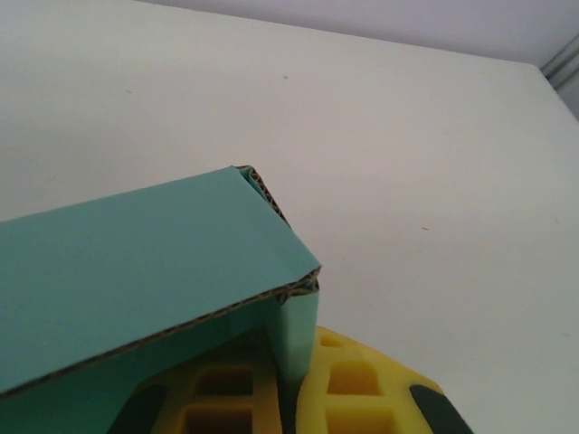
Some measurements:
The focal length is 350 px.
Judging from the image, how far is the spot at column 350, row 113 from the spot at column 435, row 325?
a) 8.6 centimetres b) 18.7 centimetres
b
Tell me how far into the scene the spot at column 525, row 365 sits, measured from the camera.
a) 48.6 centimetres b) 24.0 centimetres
b
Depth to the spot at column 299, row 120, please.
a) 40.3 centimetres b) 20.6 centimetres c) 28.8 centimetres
c
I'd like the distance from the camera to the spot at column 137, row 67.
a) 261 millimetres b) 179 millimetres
a
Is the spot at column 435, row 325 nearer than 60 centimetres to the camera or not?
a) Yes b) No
a
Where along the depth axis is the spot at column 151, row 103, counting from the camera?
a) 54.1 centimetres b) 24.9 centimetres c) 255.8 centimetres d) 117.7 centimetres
b
